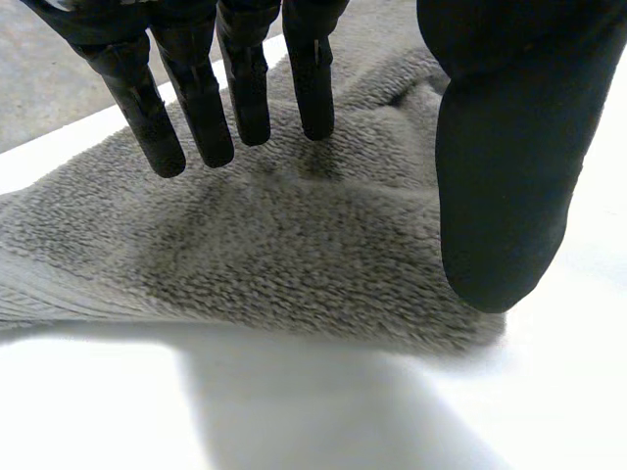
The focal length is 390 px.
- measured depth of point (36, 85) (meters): 0.60
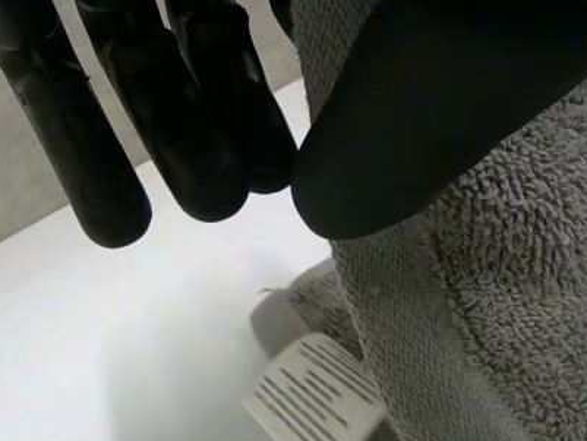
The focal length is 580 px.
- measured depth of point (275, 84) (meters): 0.60
